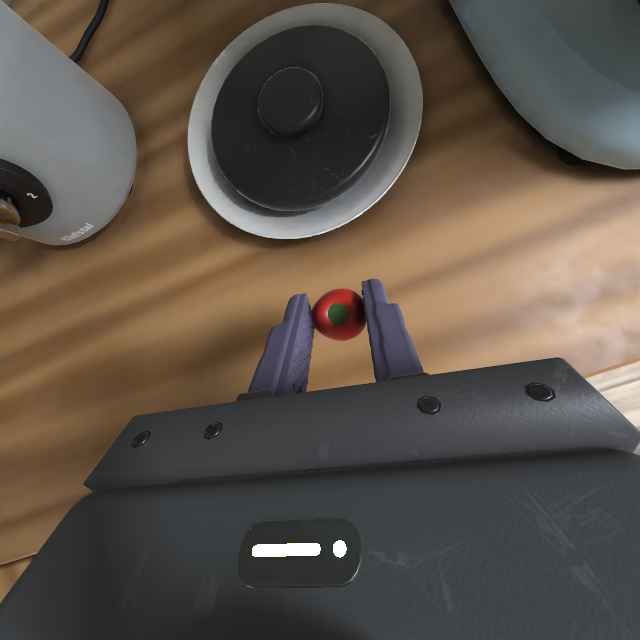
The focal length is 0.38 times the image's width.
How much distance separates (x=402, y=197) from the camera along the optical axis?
22.1cm

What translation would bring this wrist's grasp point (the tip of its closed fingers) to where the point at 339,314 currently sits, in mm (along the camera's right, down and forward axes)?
(0, 7, -15)

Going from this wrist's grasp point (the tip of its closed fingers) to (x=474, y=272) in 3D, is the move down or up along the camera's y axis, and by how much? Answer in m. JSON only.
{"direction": "up", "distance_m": 0.026}

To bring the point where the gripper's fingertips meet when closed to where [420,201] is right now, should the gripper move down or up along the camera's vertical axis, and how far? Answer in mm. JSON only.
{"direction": "up", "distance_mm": 86}

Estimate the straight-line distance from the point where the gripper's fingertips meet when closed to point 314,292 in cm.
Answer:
8.2

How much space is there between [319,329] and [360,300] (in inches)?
1.03

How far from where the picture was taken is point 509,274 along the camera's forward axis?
202 millimetres

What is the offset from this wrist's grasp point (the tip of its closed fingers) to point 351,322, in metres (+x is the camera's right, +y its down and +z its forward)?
(0.006, 0.011, -0.016)

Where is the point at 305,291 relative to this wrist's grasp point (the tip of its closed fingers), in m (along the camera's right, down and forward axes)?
(-0.022, -0.015, 0.081)

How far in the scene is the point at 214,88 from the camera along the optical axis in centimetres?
24.3

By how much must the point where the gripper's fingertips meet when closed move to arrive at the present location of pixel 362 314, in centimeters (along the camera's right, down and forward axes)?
(1.2, 0.7, -1.4)

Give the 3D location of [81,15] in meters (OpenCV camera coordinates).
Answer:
(-0.267, -0.341, 0.302)

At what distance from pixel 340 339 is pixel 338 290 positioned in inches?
1.03

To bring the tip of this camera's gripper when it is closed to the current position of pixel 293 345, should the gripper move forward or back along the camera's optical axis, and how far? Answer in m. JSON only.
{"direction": "back", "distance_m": 0.042}

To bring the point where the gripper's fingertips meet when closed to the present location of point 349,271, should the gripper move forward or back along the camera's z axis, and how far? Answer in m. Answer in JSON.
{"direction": "forward", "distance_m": 0.074}

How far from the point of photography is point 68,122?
207 mm

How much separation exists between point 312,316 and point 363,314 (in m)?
0.027

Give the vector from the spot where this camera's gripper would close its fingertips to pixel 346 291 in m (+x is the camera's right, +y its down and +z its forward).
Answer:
(0.004, -0.005, -0.011)

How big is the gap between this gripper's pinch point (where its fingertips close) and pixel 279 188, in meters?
0.116

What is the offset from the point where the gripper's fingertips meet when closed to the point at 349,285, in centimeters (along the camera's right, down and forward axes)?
(1.5, -1.9, 7.4)
